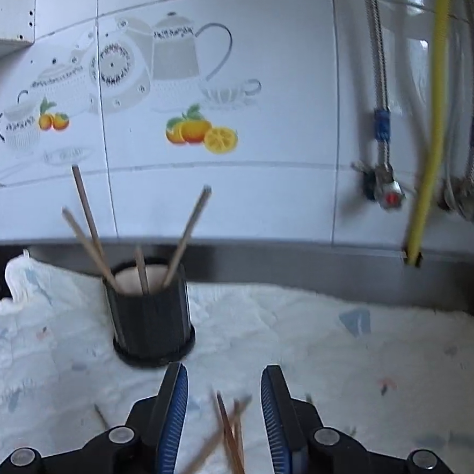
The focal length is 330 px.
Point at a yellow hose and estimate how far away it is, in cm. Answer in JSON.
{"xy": [439, 58], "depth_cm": 24.6}
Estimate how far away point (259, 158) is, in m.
0.415
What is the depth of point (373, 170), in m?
0.382
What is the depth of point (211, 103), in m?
0.389
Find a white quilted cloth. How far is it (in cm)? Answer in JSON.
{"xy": [403, 380], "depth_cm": 34.6}
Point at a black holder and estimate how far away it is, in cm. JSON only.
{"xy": [153, 330], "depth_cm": 38.4}
